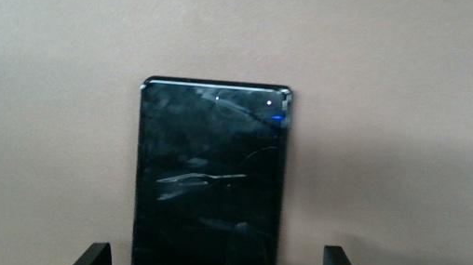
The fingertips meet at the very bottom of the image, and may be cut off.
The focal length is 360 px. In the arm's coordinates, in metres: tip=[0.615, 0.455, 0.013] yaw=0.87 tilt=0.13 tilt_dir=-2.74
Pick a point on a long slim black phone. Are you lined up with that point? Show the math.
Long slim black phone: pixel (210, 205)
Where the gripper would land: (224, 245)
Gap right in the image ~ -0.005 m
Gap up in the image ~ 0.019 m
Image right, in the arm's axes = (cos(yaw), sin(yaw)) = (cos(0.87), sin(0.87)) = (0.645, 0.764)
Image up, in the arm's axes = (-sin(yaw), cos(yaw)) = (-0.764, 0.645)
Move = gap right * image right + gap up * image up = -0.005 * (0.645, 0.764) + 0.019 * (-0.764, 0.645) = (-0.018, 0.008) m
Goal = tip + move = (0.615, 0.455) + (-0.018, 0.008) = (0.597, 0.463) m
Distance to move = sqrt((-0.018)**2 + 0.008**2) = 0.01970 m
Lined up (within 0.02 m)? 0.01970 < 0.02, so yes
